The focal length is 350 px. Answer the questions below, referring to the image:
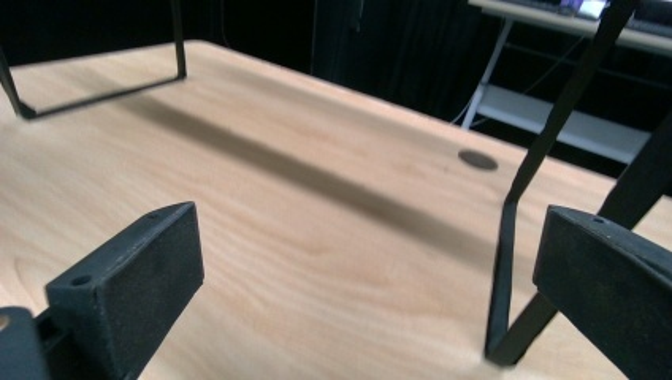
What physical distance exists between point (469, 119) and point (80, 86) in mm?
1642

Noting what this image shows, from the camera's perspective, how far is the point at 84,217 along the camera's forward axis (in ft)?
0.798

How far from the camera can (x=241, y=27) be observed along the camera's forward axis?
143.2 cm

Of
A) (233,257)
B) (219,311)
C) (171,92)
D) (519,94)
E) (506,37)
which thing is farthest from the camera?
(519,94)

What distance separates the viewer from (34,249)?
21.6cm

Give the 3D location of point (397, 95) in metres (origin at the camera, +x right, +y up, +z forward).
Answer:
(0.385, 0.589, 2.120)

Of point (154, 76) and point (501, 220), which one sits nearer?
point (501, 220)

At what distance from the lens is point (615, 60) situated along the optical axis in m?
1.407

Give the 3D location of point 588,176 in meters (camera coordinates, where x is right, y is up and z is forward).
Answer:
(0.316, 0.018, 0.424)

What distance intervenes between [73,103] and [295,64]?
117.6cm

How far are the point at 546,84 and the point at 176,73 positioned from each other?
1.667 meters

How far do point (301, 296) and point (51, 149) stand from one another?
266 millimetres

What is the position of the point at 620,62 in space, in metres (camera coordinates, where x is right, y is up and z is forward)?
(1.175, 0.529, 1.402)

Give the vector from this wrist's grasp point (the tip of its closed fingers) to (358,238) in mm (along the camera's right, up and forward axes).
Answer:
(10, -29, 158)

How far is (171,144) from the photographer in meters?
0.339

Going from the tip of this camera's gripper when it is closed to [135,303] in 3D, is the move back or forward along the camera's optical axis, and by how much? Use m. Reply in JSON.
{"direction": "back", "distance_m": 0.048}

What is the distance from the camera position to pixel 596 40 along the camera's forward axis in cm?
25.4

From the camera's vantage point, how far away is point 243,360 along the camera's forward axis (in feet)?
0.593

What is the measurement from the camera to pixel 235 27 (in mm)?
1441

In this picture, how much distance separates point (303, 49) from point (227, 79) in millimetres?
994

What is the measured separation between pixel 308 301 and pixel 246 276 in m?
0.044

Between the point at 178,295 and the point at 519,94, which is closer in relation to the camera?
the point at 178,295

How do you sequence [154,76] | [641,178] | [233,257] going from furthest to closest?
[154,76], [233,257], [641,178]

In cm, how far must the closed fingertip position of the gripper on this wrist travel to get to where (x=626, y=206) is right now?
10.0

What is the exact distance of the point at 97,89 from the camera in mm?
412

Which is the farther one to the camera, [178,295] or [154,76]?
[154,76]

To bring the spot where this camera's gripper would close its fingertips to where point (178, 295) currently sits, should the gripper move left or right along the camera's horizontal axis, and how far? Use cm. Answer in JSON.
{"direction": "left", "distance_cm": 4.6}
